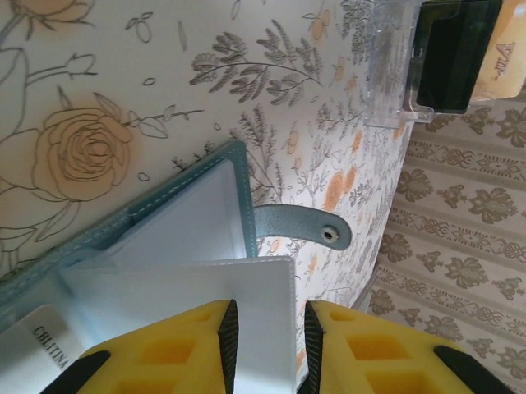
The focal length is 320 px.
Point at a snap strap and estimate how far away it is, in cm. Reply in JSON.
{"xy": [308, 227], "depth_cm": 16.5}
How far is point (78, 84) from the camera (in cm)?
8.0
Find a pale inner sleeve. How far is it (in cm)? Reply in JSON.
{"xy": [205, 287], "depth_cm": 9.0}
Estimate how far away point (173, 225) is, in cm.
11.5
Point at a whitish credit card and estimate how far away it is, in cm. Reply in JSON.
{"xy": [37, 341], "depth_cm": 8.2}
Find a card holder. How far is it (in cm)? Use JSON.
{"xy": [123, 226], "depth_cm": 10.0}
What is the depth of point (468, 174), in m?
0.579
